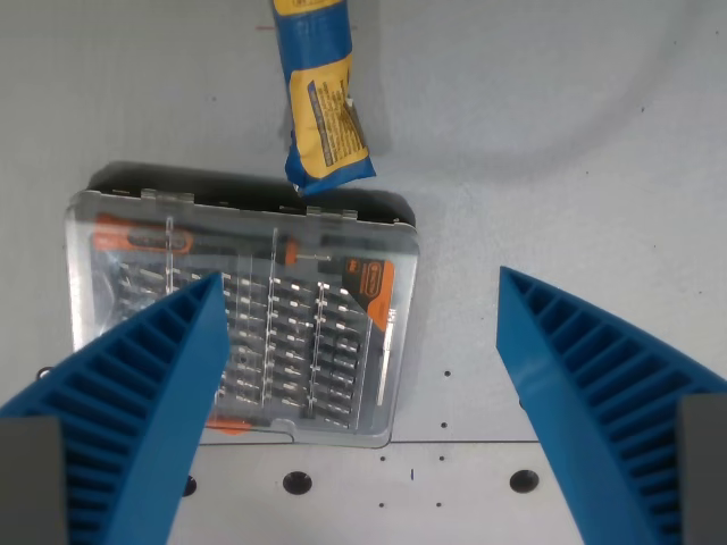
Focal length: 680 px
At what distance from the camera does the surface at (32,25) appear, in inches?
About 12.2 inches
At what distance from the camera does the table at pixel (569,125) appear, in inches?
About 13.2 inches
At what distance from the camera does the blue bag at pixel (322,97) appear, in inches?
About 11.6 inches
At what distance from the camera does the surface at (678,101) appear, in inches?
About 13.0 inches
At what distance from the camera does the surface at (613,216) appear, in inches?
About 14.0 inches
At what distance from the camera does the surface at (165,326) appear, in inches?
About 5.2 inches
